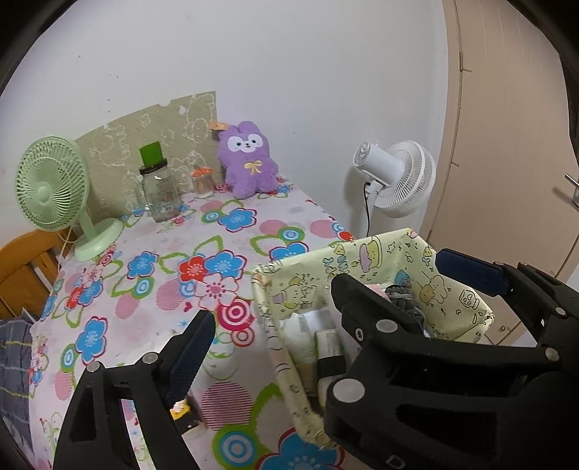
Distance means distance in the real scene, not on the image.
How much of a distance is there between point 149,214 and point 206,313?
549 mm

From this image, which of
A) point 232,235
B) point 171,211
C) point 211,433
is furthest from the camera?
point 171,211

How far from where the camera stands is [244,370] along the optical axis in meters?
0.219

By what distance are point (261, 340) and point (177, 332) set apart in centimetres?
11.5

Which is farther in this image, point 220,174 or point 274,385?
point 220,174

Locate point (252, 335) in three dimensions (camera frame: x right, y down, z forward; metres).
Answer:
(-0.048, 0.101, 0.255)

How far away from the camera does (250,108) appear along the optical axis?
528mm

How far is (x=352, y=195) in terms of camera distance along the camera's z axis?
88.4 cm

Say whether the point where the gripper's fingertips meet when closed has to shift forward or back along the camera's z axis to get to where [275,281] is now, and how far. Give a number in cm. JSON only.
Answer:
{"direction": "forward", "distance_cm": 8.3}

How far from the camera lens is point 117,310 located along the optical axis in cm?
27.3

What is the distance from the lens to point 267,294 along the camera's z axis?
201mm

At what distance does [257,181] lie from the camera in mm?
519

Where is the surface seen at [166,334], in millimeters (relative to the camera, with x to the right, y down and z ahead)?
(-168, 110, 249)

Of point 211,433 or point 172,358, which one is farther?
point 211,433

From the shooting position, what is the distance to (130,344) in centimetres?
23.2

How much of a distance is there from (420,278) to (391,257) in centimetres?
4.5

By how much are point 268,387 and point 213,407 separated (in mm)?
66

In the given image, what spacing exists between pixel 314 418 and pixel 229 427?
0.410 feet

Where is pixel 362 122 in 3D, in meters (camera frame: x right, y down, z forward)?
(0.259, -0.481, 0.689)

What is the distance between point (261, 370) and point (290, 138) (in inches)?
25.28

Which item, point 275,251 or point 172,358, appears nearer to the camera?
point 172,358

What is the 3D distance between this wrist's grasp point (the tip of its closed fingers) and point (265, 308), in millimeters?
42

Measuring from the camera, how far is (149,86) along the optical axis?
364mm

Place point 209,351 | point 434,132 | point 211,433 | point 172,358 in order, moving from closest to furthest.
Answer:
point 172,358 → point 211,433 → point 209,351 → point 434,132

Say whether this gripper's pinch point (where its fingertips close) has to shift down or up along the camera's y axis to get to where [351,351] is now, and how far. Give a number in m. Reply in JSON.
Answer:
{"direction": "down", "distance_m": 0.045}

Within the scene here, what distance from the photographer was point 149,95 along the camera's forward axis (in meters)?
0.380

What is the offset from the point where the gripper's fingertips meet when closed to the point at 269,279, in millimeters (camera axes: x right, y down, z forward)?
(-20, -10, 74)
